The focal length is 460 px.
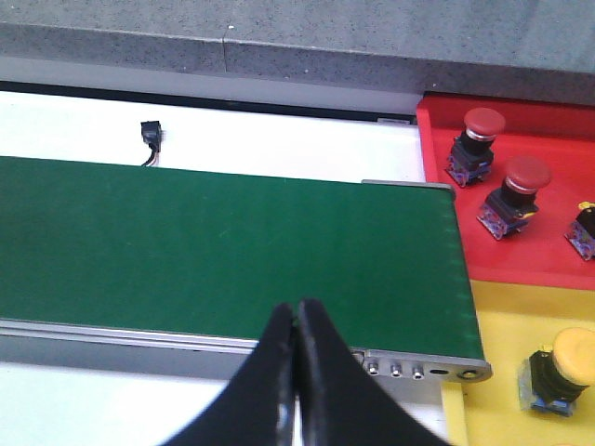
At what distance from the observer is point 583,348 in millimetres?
286

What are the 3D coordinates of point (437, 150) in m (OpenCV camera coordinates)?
(0.161, -0.070, 0.519)

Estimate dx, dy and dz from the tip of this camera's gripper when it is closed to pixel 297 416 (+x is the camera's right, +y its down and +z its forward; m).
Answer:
(-0.002, 0.084, 0.146)

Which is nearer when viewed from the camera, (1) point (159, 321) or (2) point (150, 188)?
(1) point (159, 321)

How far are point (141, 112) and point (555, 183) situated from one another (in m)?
0.471

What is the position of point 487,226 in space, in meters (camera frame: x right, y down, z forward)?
(0.185, 0.013, 0.440)

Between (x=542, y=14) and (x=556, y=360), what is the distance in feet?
1.393

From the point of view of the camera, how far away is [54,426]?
321 millimetres

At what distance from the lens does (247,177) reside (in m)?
0.390

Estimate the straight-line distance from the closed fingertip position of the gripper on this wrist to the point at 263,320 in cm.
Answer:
19.4

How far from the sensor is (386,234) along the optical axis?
35.4 cm

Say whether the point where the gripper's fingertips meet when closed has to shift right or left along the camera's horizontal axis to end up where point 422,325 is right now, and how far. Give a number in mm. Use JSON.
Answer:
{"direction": "right", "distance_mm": 82}

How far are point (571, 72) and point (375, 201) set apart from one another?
26.3 cm

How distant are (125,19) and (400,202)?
1.184 feet

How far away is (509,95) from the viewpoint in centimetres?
49.1

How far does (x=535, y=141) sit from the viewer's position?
52.9 centimetres

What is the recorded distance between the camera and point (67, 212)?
0.360 meters

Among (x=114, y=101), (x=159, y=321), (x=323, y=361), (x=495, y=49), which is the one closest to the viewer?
(x=323, y=361)

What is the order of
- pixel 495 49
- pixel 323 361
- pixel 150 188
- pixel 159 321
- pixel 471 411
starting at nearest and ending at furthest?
pixel 323 361
pixel 159 321
pixel 471 411
pixel 150 188
pixel 495 49

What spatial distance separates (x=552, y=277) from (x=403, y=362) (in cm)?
16.8

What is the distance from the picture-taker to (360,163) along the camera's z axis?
0.505 m

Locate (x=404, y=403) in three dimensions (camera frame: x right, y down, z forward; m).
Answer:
(0.081, 0.140, 0.337)

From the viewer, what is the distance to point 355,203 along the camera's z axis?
1.225ft

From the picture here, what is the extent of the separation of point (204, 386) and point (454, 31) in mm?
440

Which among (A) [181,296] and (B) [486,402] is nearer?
(A) [181,296]

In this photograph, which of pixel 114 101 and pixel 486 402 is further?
pixel 114 101

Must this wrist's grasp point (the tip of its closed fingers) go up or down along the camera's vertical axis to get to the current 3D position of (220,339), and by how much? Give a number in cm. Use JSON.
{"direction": "down", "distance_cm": 5.0}
